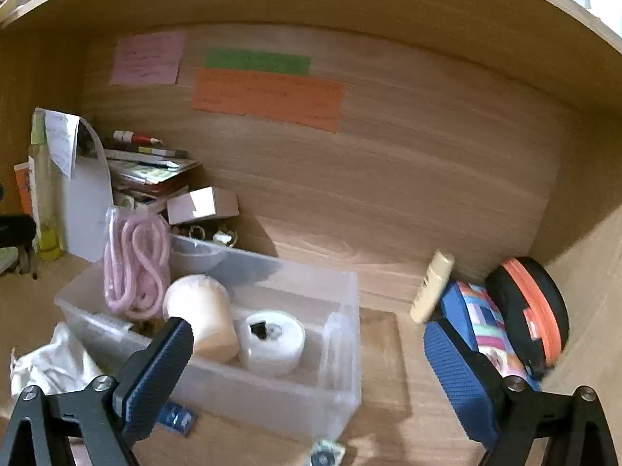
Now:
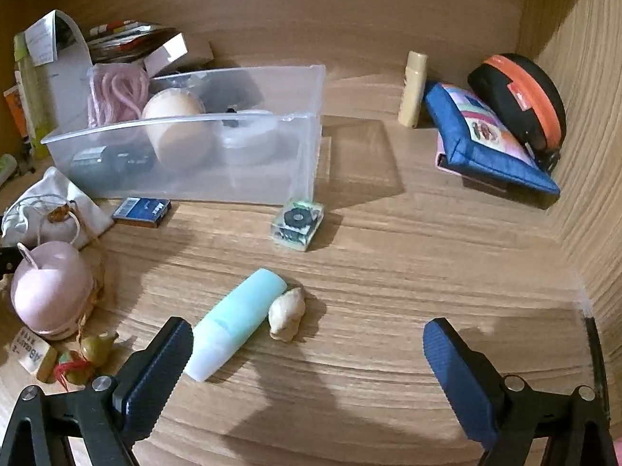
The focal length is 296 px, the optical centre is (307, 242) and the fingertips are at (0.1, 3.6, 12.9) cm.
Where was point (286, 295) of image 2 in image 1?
out of view
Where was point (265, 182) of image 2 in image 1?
[289, 405]
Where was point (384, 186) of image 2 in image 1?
[394, 411]
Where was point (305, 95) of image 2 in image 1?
[333, 303]
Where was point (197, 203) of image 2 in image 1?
[224, 419]
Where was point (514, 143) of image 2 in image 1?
[517, 367]
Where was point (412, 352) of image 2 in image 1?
out of view
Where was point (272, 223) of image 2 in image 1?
[297, 455]
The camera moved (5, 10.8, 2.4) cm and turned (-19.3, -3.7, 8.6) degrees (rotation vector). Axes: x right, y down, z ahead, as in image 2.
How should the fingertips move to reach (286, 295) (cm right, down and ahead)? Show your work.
In image 1: out of view, so can't triangulate
Depth ~ 15.2 cm
Right of the camera = (x - centre x) * depth / focal length = (286 - 307) * 15.2 / 296 = -1.1 cm
Down from the camera = (y - centre y) * depth / focal length = (295 - 242) * 15.2 / 296 = 2.7 cm
From the fingertips = (right, down, depth) - fingertips = (-1.1, 2.7, 15.2) - (0.1, 3.6, 12.9) = (-1.2, -0.9, 2.3) cm
Between the fingers? no
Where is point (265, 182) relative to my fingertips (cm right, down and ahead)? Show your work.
In image 1: (289, 405)
Lens distortion: too large to triangulate
Depth ~ 20.6 cm
Right of the camera = (x - centre x) * depth / focal length = (265 - 307) * 20.6 / 296 = -2.9 cm
Down from the camera = (y - centre y) * depth / focal length = (182 - 242) * 20.6 / 296 = -4.2 cm
From the fingertips = (right, down, depth) - fingertips = (-2.9, -4.2, 20.6) - (0.1, 3.6, 12.9) = (-3.0, -7.8, 7.7) cm
Between the fingers? no
